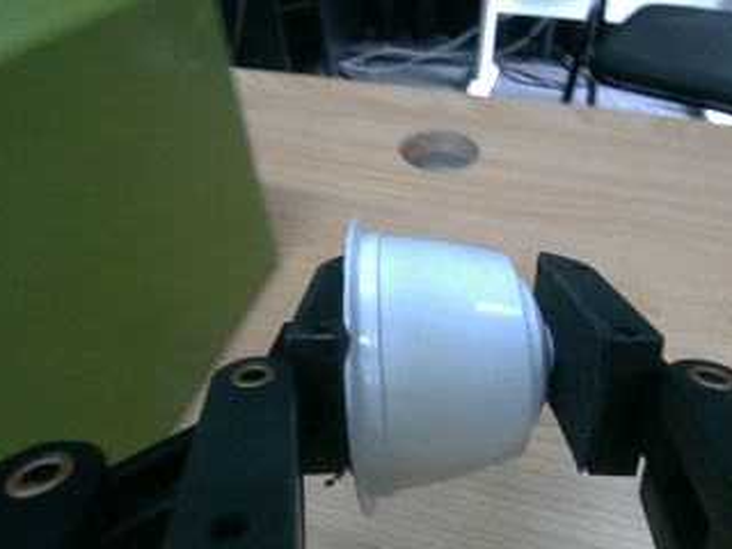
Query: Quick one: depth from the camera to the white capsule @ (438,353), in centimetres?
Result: Looks like 8 centimeters.
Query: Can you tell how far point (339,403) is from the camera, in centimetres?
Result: Roughly 7 centimeters.
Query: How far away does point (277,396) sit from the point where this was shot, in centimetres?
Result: Somewhere near 6 centimeters.
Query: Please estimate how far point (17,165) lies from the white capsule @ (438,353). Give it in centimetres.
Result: Looks like 10 centimeters.
